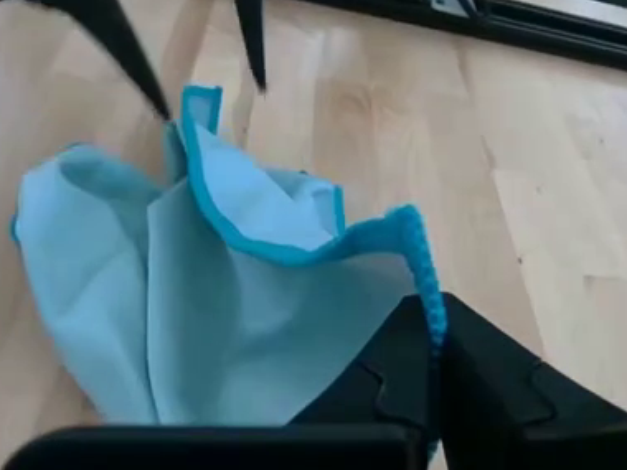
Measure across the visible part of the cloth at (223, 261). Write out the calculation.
True size: about 17.3 cm
Opposite edges: (55, 346), (341, 203)
Size in pixels = sqrt((341 - 55)^2 + (346 - 203)^2) = 320 px
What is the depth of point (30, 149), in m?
0.319
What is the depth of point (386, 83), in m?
0.467
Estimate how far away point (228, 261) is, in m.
0.258
